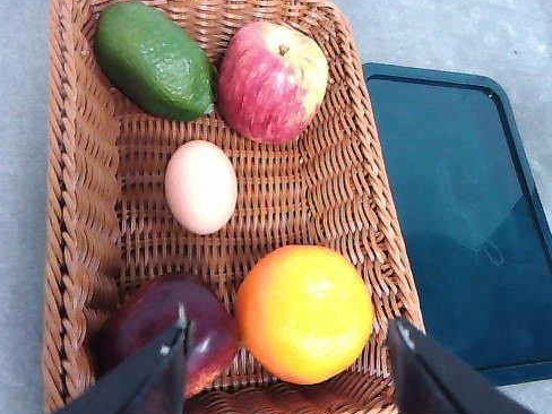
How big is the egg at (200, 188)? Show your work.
Real size ~ 5.7 cm
Edges: (200, 140), (200, 233)
Size in the image = 233 - 140 = 93 px
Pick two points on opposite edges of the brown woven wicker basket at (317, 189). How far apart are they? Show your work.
Real size ~ 19.6 cm
Edges: (48, 214), (396, 221)
Size in the image = sqrt((396 - 48)**2 + (221 - 214)**2) = 348 px
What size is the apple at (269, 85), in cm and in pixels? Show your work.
Real size ~ 7.5 cm
Edges: (249, 137), (292, 29)
Size in the image = sqrt((292 - 249)**2 + (137 - 29)**2) = 116 px
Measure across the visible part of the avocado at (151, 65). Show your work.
Real size ~ 5.5 cm
Edges: (127, 95), (183, 30)
Size in the image = sqrt((183 - 127)**2 + (95 - 30)**2) = 86 px
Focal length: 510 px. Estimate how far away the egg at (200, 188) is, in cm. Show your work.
Distance = focal length * real size / size in the image = 510 * 5.7 / 93 = 31.3 cm
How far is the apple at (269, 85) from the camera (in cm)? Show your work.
Distance = focal length * real size / size in the image = 510 * 7.5 / 116 = 33.0 cm
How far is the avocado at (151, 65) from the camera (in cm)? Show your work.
Distance = focal length * real size / size in the image = 510 * 5.5 / 86 = 32.6 cm
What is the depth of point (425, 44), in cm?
49.3
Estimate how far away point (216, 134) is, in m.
0.36
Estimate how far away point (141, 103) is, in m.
0.33
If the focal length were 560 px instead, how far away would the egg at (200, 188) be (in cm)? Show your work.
Distance = focal length * real size / size in the image = 560 * 5.7 / 93 = 34.3 cm
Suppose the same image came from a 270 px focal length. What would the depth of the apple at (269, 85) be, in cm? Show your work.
Distance = focal length * real size / size in the image = 270 * 7.5 / 116 = 17.5 cm
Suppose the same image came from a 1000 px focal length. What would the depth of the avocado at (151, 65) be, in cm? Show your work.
Distance = focal length * real size / size in the image = 1000 * 5.5 / 86 = 64.0 cm
